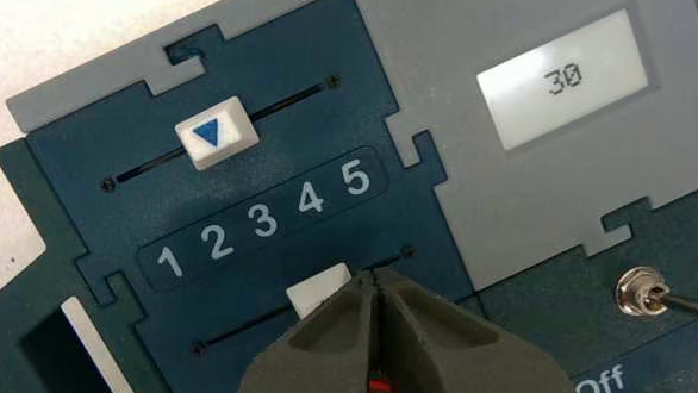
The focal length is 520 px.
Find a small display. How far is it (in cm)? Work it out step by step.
Pixel: (554, 85)
Edge pixels: (491, 113), (639, 47)
Span in the image = √((639 − 491)² + (113 − 47)²) = 162 px
Real span ≈ 4.9 cm
Depth = focal length × real span ÷ span in the image = 520 × 4.9 ÷ 162 = 15.7 cm
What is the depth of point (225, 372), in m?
0.161
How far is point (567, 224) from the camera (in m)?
0.161
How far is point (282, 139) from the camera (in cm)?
14.9
